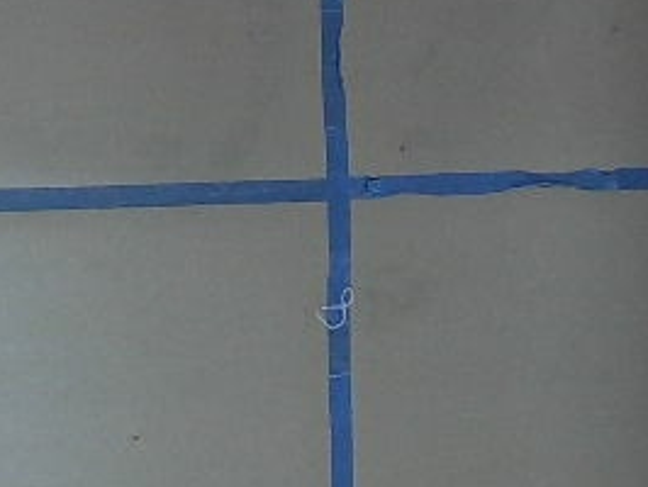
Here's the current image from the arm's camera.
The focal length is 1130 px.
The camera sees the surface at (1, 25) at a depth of 47.9 cm.
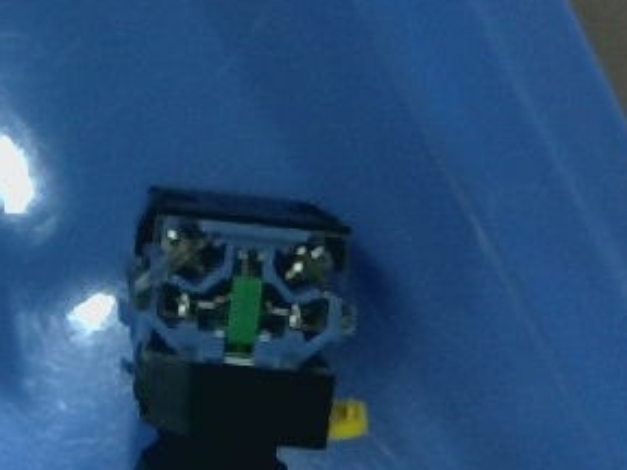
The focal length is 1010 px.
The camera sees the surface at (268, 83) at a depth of 18.4 cm.
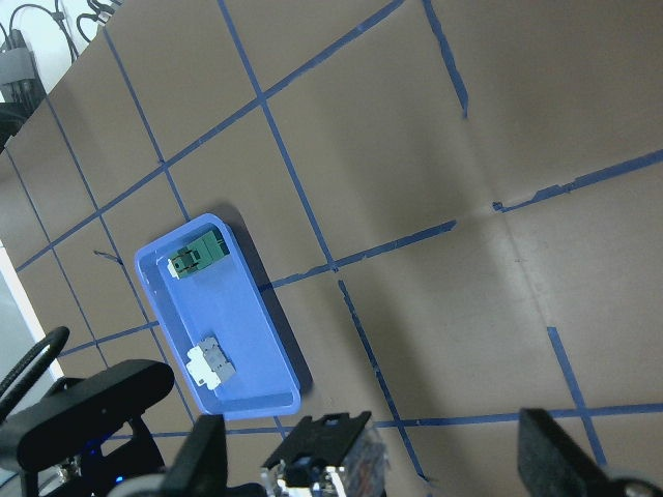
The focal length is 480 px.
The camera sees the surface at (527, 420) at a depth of 13.8 cm.
